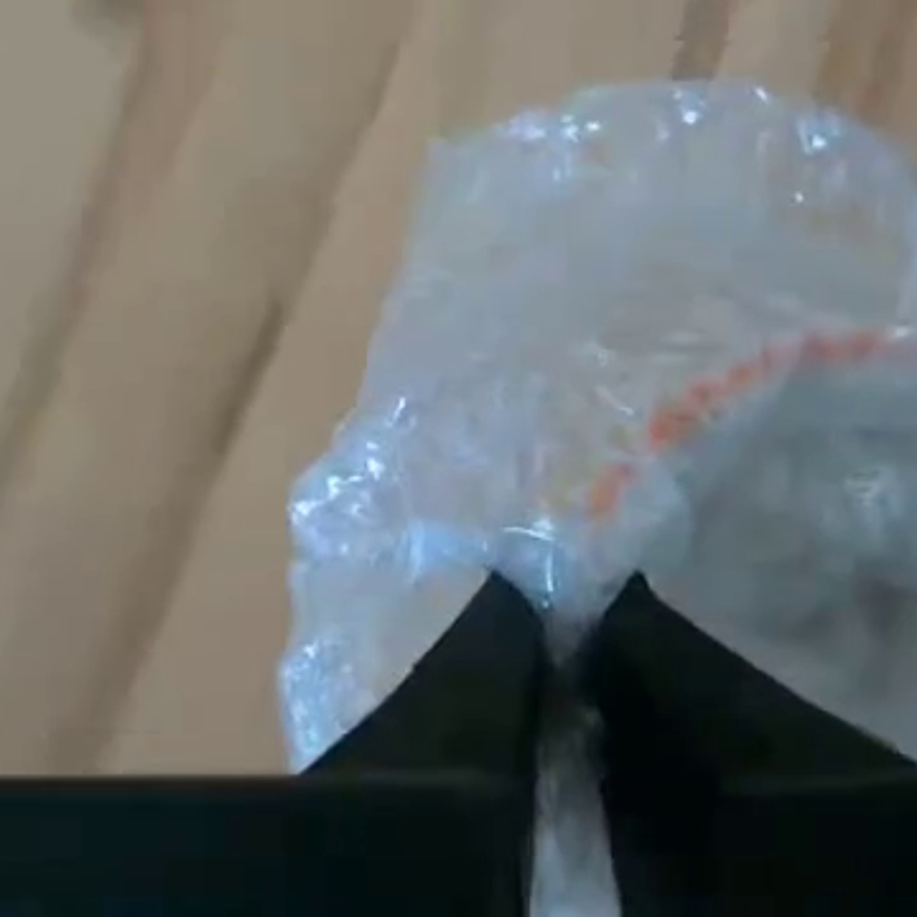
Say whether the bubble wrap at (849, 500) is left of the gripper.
No
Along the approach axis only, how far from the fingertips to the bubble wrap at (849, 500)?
About 1.3 cm.
